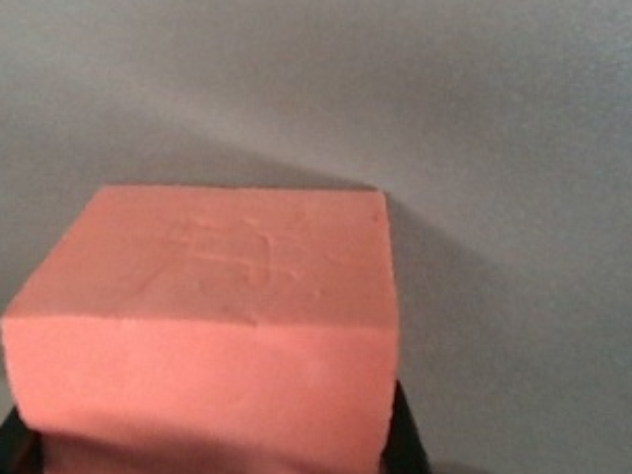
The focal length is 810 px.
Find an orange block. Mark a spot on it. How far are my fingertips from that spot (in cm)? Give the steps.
Where the fingertips would meet: at (216, 442), depth ≈ 16.4 cm
Orange block: at (203, 341), depth ≈ 12.5 cm
Ahead = object depth - fingertip depth = 12.5 - 16.4 = -3.9 cm
Right of the fingertips ≈ 0.0 cm
Down from the fingertips ≈ -3.1 cm
Distance = sqrt(ahead^2 + right^2 + down^2) = sqrt((-3.9)^2 + 0.0^2 + (-3.1)^2) = 5.0 cm
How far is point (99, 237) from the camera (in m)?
0.154
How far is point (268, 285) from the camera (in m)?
0.135
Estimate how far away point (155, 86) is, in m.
0.173
